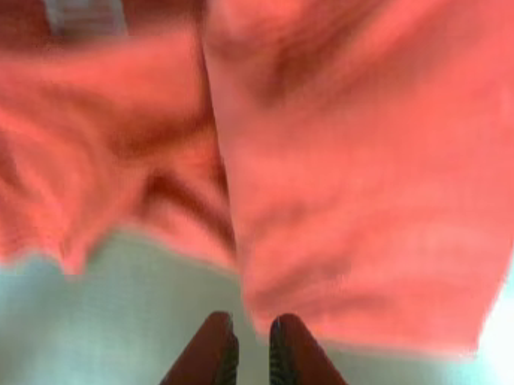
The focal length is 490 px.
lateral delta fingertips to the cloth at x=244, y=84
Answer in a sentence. I need to move sideways to line up with the cloth at x=244, y=84, and the move is 0.003 m to the left.
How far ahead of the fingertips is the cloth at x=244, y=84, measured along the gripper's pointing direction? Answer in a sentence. Ignoring sideways offset, the cloth at x=244, y=84 is ahead of the fingertips along the approach axis by 0.116 m.
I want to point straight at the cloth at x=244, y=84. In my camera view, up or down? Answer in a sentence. In the gripper's camera frame, the direction toward the cloth at x=244, y=84 is up.
